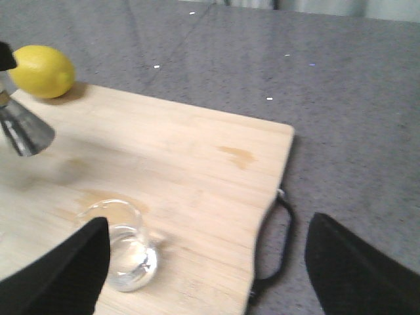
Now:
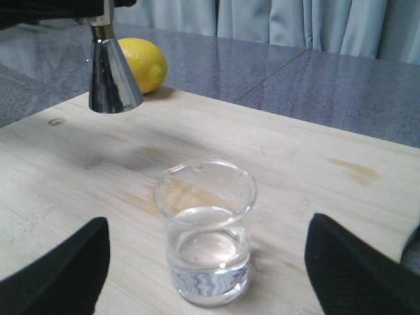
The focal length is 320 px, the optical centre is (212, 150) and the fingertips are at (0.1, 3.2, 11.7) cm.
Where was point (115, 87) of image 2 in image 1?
[28, 139]
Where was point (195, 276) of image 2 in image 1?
[119, 274]
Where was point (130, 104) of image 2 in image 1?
[45, 144]
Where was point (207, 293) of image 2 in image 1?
[129, 283]
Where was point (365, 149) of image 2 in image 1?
[247, 132]
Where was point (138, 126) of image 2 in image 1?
[60, 136]
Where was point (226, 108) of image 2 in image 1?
[136, 102]
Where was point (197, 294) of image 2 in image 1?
[123, 285]
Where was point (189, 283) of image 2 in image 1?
[117, 280]
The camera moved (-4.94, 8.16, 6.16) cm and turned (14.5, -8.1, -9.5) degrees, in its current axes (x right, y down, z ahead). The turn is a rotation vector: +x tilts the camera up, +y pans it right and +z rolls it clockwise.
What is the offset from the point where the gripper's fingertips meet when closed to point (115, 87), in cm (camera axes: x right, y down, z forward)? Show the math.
In image 1: (28, 139)
Lens distortion: small
Corrected for the turn = (28, 139) rotated by (-14.5, 8.1, 9.5) degrees = (80, 193)
Shift in y = 193 − 87 = 106 px
Pixels from centre = 193 − 150 = 43 px
Depth = (focal length × move down − pixels from centre × move ahead) ÷ shift = (320 × 8.16 − 43 × 6.16) ÷ 106 = (2611.2 − 264.88) ÷ 106 = 2346.32 ÷ 106 = 22.1 cm
Right of the camera = (x − centre x) × depth ÷ focal length = (115 − 212) × 22.1 ÷ 320 = -6.7 cm
Down from the camera = (y − centre y) × depth ÷ focal length = (87 − 150) × 22.1 ÷ 320 = -4.4 cm
Offset = (right, down, depth) − fingertips = (-6.7, -4.4, 22.1) − (0.1, 3.2, 11.7) = (-6.8, -7.6, 10.4) cm
Between the fingers? no
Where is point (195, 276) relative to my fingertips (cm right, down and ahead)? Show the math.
In image 1: (119, 274)
Lens distortion: small
Corrected for the turn = (119, 274) rotated by (-14.5, 8.1, 9.5) degrees = (129, 356)
Shift in y = 356 − 276 = 80 px
Pixels from centre = 356 − 150 = 206 px
Depth = (focal length × move down − pixels from centre × move ahead) ÷ shift = (320 × 8.16 − 206 × 6.16) ÷ 80 = (2611.2 − 1268.96) ÷ 80 = 1342.24 ÷ 80 = 16.8 cm
Right of the camera = (x − centre x) × depth ÷ focal length = (195 − 212) × 16.8 ÷ 320 = -0.9 cm
Down from the camera = (y − centre y) × depth ÷ focal length = (276 − 150) × 16.8 ÷ 320 = 6.6 cm
Offset = (right, down, depth) − fingertips = (-0.9, 6.6, 16.8) − (0.1, 3.2, 11.7) = (-1.0, 3.4, 5.1) cm
Between the fingers? no
